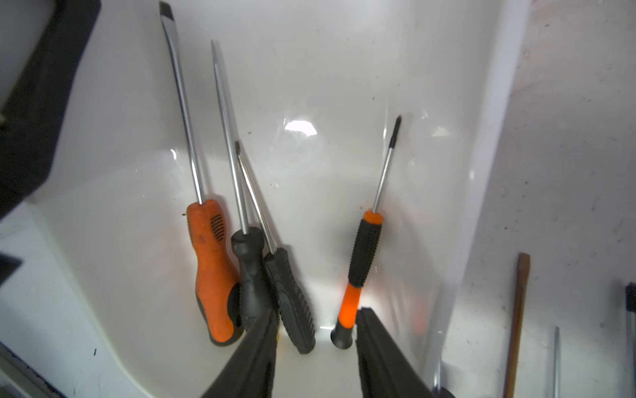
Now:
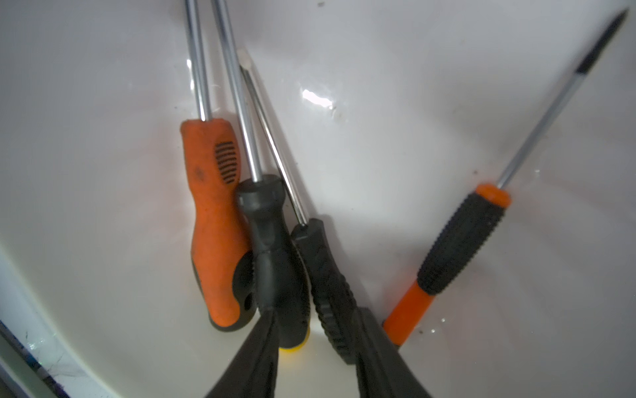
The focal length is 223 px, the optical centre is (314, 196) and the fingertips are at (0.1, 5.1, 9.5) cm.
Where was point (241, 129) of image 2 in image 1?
[226, 203]
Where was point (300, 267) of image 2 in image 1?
[275, 287]
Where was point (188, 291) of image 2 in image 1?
[192, 320]
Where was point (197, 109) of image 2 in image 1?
[196, 196]
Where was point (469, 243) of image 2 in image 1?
[369, 250]
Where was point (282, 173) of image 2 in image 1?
[261, 222]
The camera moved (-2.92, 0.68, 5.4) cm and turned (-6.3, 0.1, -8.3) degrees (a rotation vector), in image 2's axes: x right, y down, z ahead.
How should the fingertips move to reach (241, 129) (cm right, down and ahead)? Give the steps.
Match in image 1: (226, 203)
Lens distortion: small, but non-square pixels can throw off triangulation
Depth by eye ≈ 9.1 cm
Right of the camera ≈ -3.0 cm
Down from the camera ≈ -2.5 cm
From the fingertips = (right, down, depth) − fingertips = (-3.0, -2.5, 9.1) − (0.1, 5.1, 9.5) = (-3.1, -7.6, -0.4) cm
Would the fingertips close on that exact spot? no
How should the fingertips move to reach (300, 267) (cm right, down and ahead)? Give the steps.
Match in image 1: (275, 287)
Lens distortion: small
Corrected for the turn = (275, 287) rotated by (6.3, -0.1, 8.3) degrees = (265, 253)
Disparity in x = 265 − 300 = -35 px
Pixels from centre = 265 − 314 = -49 px
Depth = (focal length × move right − pixels from centre × move ahead) / disparity = (223 × (-2.92) − (-49) × 5.4) / (-35) = (-651.16 − (-264.6)) / (-35) = -386.56 / (-35) = 11.0 cm
Right of the camera ≈ -0.7 cm
Down from the camera ≈ 3.3 cm
From the fingertips = (right, down, depth) − fingertips = (-0.7, 3.3, 11.0) − (0.1, 5.1, 9.5) = (-0.8, -1.8, 1.5) cm
Would the fingertips close on that exact spot? no
